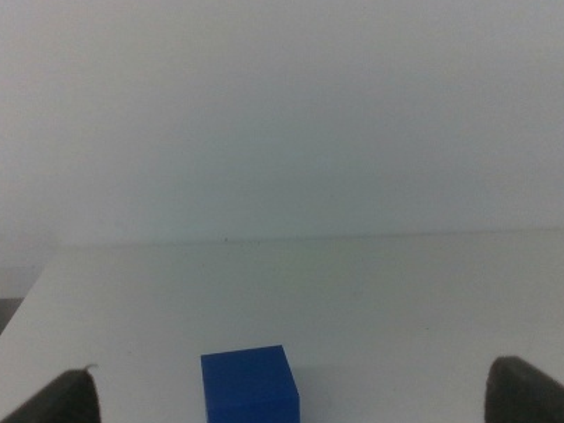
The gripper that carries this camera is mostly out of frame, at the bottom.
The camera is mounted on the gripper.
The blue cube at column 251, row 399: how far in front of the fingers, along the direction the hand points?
0.179 metres
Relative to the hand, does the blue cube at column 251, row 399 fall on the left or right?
left
